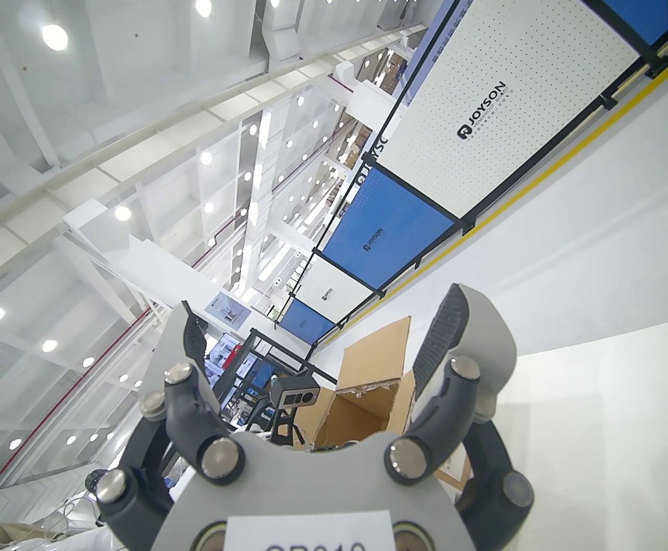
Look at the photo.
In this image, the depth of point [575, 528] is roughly 23 cm.
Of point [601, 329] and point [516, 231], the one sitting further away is point [516, 231].
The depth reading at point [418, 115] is 186 cm.
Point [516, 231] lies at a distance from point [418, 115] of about 112 cm.
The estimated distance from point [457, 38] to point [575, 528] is 221 cm.
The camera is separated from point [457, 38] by 144 cm.
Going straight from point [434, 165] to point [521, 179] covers 68 cm.
